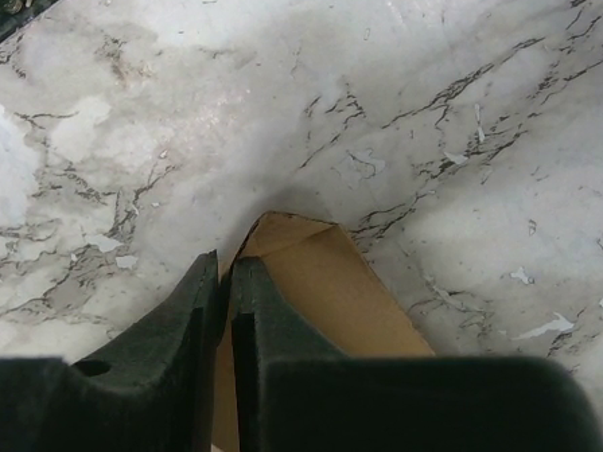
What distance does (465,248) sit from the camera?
181 millimetres

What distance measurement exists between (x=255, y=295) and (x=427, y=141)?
0.268 feet

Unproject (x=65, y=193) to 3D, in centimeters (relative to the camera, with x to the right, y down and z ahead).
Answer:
(-8.2, -1.1, 17.8)

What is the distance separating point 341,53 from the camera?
149 millimetres

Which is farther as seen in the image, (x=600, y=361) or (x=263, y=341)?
(x=600, y=361)

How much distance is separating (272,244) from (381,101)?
0.190 ft

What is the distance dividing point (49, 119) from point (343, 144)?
95 millimetres

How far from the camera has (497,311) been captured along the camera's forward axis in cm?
19.5

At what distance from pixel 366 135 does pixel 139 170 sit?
2.94 inches

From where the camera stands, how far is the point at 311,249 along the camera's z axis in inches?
7.19

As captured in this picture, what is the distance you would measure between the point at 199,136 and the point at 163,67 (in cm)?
2.4

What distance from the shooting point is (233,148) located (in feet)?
0.545

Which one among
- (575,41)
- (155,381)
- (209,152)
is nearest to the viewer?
(155,381)

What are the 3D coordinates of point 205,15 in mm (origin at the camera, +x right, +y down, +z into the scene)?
(-27, -60, 145)

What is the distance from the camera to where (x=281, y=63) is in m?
0.151

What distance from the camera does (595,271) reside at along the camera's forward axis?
0.184 meters

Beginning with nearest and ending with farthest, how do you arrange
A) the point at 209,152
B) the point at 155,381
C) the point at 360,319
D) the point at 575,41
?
1. the point at 155,381
2. the point at 575,41
3. the point at 209,152
4. the point at 360,319

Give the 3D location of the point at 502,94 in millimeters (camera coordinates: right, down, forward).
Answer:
(57, -37, 154)

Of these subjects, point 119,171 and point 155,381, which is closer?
point 155,381

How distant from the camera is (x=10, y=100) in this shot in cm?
16.1

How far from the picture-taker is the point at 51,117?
16.3 centimetres

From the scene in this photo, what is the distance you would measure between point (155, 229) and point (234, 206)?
0.101 feet
